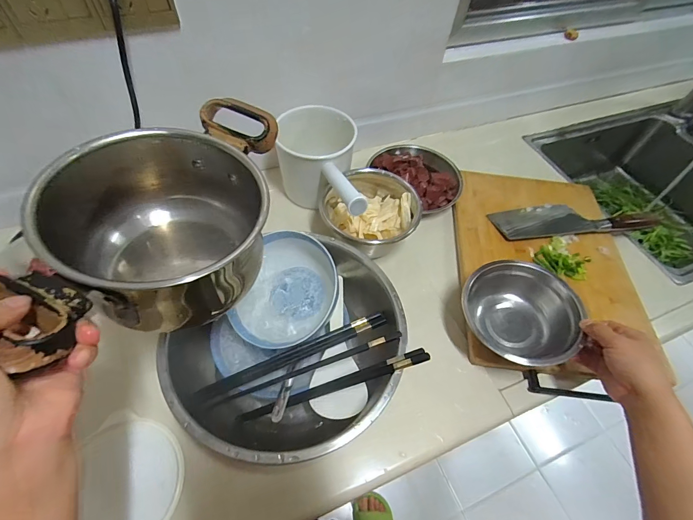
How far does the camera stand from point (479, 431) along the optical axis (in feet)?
1.469

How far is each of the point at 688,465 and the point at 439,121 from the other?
2.259 feet

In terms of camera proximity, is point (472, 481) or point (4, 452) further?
point (472, 481)

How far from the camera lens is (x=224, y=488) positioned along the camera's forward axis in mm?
396

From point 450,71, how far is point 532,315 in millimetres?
508

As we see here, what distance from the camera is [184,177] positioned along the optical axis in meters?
0.364

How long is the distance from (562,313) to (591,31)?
2.481ft

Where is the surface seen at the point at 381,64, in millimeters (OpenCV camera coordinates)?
(69, -385, 686)

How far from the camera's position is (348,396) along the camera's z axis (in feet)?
1.342

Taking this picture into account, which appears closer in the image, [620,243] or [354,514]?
[620,243]

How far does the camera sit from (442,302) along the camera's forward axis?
1.787 feet

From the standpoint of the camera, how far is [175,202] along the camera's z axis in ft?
1.216

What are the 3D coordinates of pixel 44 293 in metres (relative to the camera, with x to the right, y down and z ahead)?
(-0.196, 0.022, 0.227)

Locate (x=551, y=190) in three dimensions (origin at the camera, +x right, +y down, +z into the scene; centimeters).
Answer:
(40.2, -13.6, 68.4)

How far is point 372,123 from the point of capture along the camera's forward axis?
2.427 ft

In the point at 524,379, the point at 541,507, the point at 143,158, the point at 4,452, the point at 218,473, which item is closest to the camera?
the point at 4,452

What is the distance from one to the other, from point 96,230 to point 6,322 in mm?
162

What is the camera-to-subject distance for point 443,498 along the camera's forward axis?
110.9cm

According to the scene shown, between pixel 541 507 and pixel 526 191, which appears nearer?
pixel 526 191

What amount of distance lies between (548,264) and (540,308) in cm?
11.0

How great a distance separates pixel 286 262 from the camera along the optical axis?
0.499 meters

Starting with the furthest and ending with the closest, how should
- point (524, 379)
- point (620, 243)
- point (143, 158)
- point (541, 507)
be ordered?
point (541, 507)
point (620, 243)
point (524, 379)
point (143, 158)

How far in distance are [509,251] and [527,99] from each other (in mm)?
546
